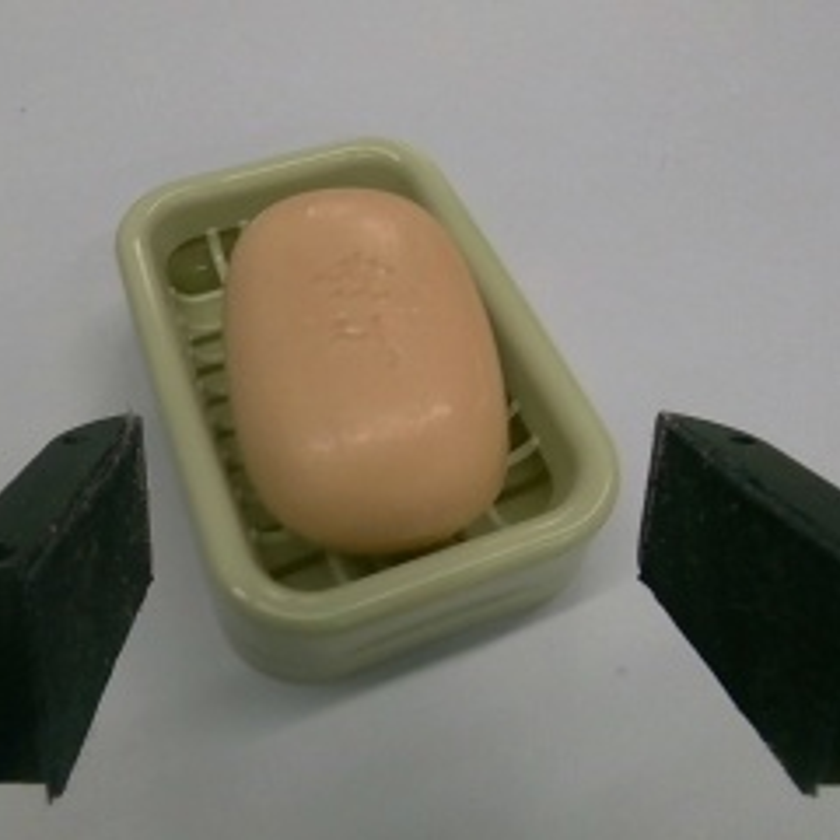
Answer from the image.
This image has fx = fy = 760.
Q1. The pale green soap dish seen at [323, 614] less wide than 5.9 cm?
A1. No

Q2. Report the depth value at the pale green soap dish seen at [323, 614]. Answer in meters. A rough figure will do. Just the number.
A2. 0.14

